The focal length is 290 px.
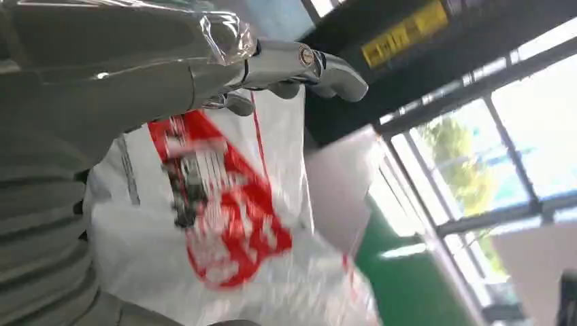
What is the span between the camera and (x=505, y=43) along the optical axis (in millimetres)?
287

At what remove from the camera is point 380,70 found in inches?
13.76

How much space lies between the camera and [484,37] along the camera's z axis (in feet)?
0.960

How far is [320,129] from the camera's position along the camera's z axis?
1.348 ft

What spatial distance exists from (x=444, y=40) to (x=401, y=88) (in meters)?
0.066

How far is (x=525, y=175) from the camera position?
1.956m

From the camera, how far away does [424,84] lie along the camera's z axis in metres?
0.333

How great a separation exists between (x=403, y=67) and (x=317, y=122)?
131mm

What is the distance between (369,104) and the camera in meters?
0.370

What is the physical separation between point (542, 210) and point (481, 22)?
231.8 cm

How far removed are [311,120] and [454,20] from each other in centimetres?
20.2

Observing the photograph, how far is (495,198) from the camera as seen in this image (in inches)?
82.36

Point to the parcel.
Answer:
(225, 225)

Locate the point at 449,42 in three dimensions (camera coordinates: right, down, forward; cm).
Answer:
(16.6, -13.1, 30.8)

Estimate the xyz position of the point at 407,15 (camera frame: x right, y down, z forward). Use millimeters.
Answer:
(125, -163, 316)
